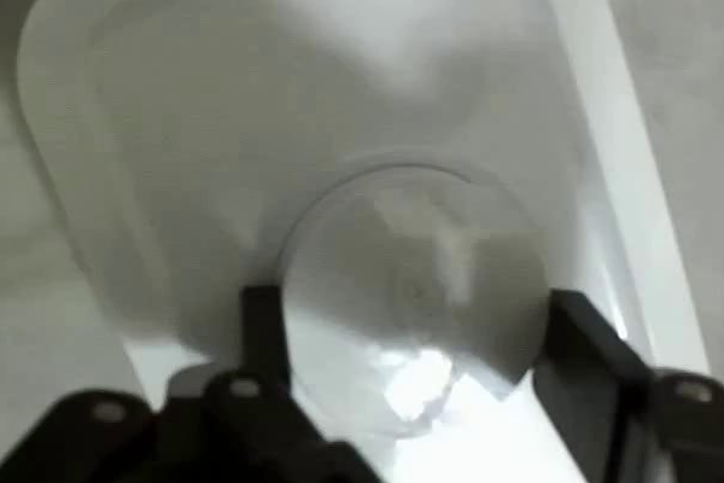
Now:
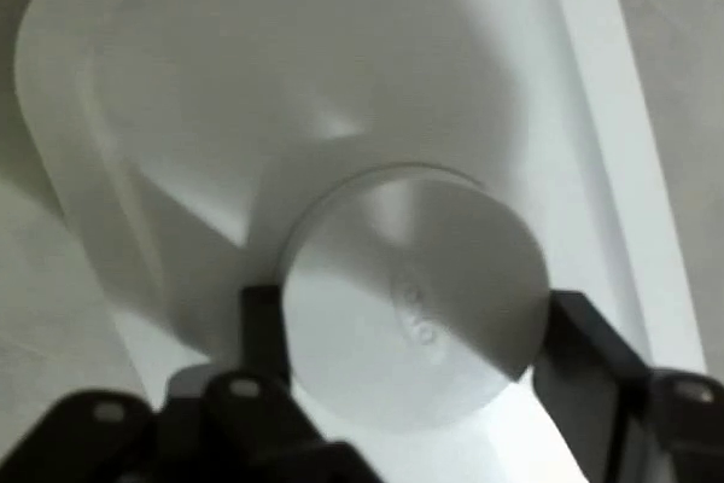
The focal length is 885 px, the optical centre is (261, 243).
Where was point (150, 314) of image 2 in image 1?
moved
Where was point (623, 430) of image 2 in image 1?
on the gripper
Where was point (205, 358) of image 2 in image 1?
moved
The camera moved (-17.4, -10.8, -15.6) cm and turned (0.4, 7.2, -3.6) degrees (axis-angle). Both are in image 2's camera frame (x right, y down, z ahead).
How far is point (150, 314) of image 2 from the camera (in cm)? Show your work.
In image 1: it moved, so can't triangulate
Estimated depth ≈ 16.3 cm
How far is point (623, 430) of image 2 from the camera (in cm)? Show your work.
In image 1: it moves with the camera, so can't triangulate
Estimated depth ≈ 13.4 cm
